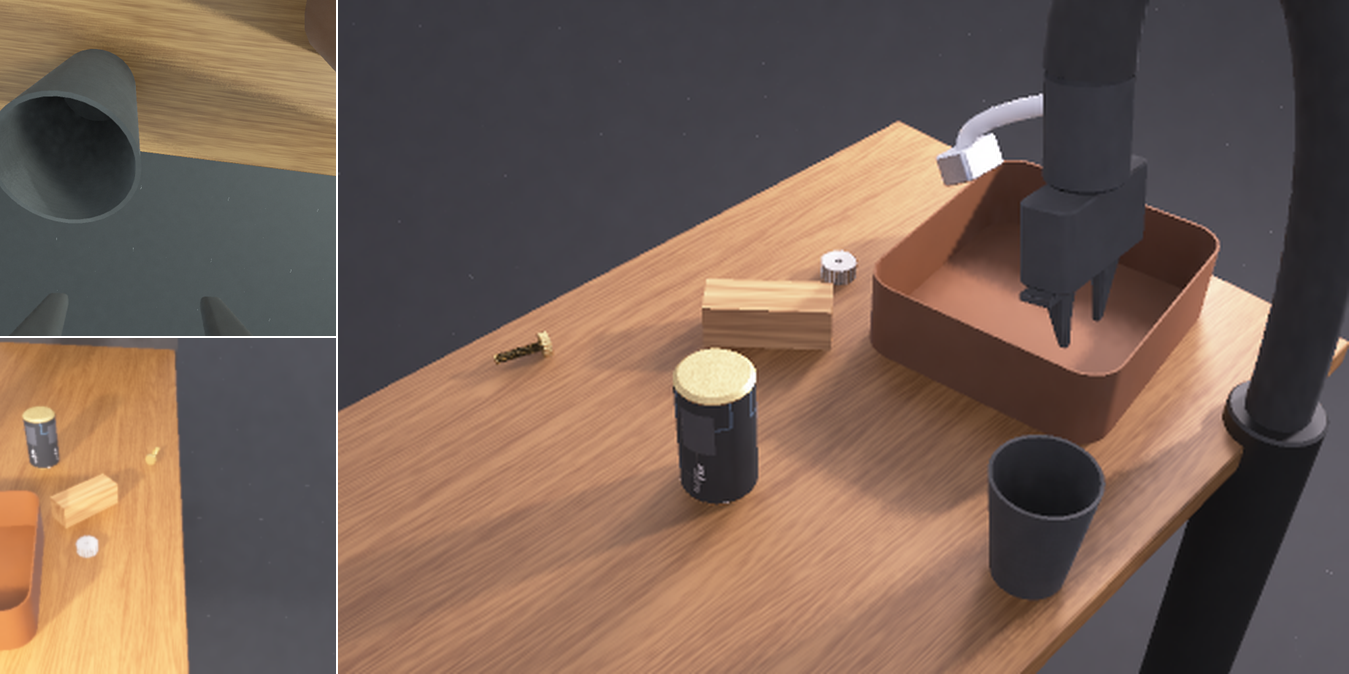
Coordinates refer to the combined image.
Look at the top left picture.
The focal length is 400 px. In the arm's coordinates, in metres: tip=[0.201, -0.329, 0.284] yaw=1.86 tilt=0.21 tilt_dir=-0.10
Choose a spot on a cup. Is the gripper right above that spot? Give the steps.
Cup: pixel (71, 141)
Where the gripper would land: (160, 69)
Gap right in the image ~ -0.062 m
Gap up in the image ~ -0.045 m
Image right, in the arm's axes = (cos(yaw), sin(yaw)) = (cos(1.86), sin(1.86)) = (-0.285, 0.958)
Image up, in the arm's axes = (-sin(yaw), cos(yaw)) = (-0.958, -0.285)
Move = gap right * image right + gap up * image up = -0.062 * (-0.285, 0.958) + (-0.045) * (-0.958, -0.285) = (0.061, -0.047) m
New position = tip + move = (0.201, -0.329) + (0.061, -0.047) = (0.262, -0.376) m
Length of the move = sqrt(0.061**2 + (-0.047)**2) = 0.077 m
Lined up (within 0.02 m)? 0.077 >= 0.02, so no
